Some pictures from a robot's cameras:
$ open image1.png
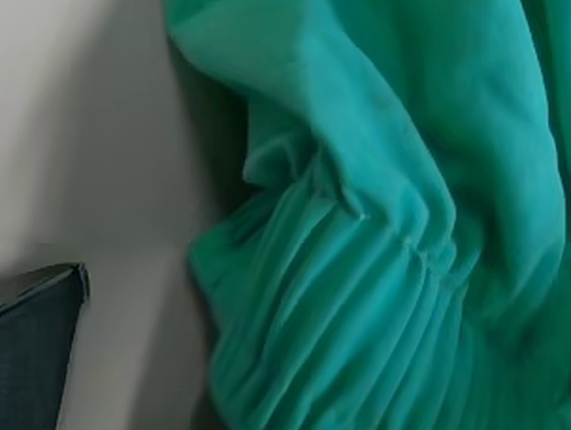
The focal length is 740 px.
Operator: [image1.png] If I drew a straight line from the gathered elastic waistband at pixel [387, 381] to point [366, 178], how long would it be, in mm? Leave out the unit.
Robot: 23
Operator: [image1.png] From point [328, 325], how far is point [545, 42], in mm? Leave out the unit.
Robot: 49
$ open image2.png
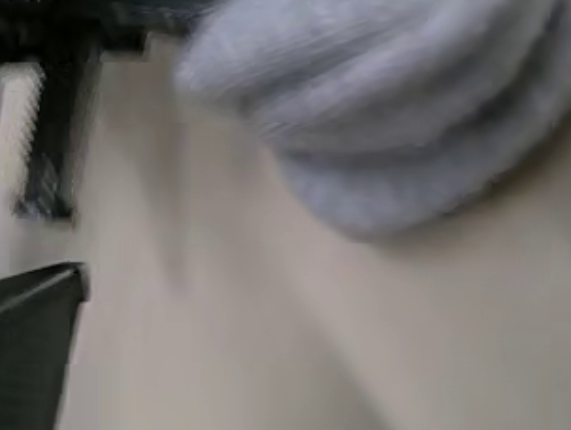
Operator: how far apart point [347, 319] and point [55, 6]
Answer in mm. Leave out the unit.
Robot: 87
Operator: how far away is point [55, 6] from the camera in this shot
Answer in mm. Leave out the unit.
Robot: 151
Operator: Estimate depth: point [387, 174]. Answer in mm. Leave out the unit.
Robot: 125
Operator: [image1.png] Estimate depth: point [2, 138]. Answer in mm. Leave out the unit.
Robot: 92
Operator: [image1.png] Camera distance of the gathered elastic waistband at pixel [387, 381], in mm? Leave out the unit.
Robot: 82
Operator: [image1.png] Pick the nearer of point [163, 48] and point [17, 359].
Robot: point [17, 359]
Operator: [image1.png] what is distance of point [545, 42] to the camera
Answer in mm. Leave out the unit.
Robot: 96
